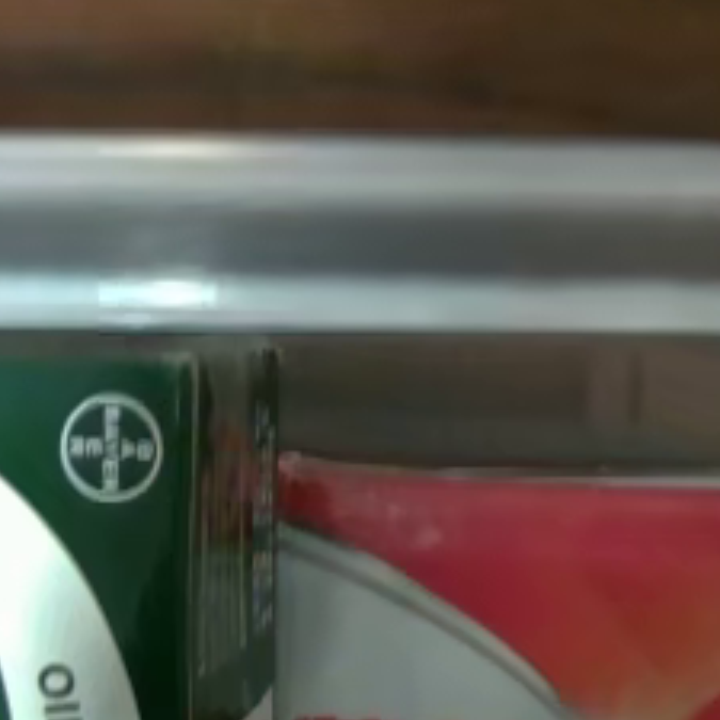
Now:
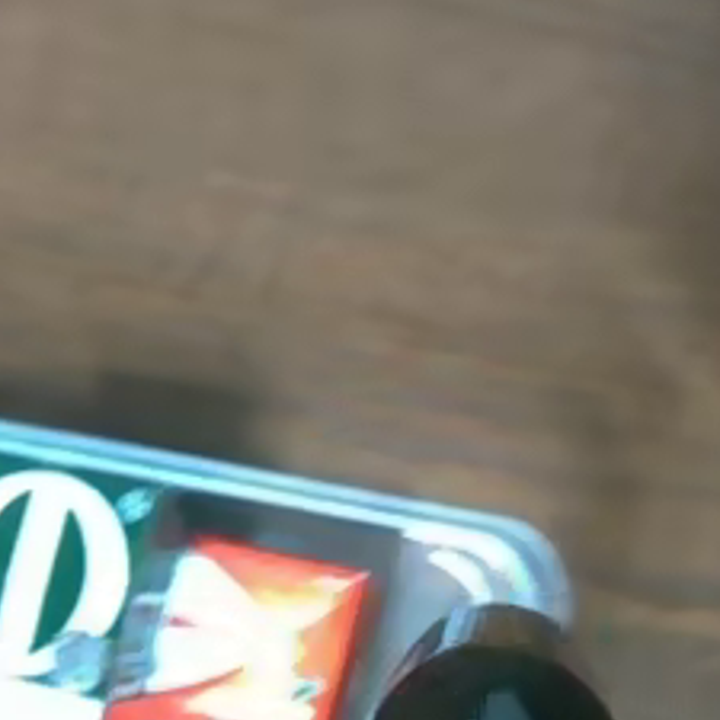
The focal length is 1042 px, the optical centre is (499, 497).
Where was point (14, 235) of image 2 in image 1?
out of view
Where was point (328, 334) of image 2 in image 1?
out of view
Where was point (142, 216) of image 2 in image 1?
out of view
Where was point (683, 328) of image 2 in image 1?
out of view
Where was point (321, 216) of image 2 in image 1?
out of view
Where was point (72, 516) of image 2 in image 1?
out of view
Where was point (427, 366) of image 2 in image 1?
out of view
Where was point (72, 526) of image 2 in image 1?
out of view
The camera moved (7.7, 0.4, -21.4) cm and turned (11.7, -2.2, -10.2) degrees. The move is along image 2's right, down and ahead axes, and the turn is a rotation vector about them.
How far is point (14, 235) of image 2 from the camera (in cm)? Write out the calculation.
Same point in image 1: out of view, so can't triangulate
Estimated depth ≈ 35.4 cm
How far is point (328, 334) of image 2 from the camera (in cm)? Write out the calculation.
Same point in image 1: out of view, so can't triangulate
Estimated depth ≈ 35.0 cm
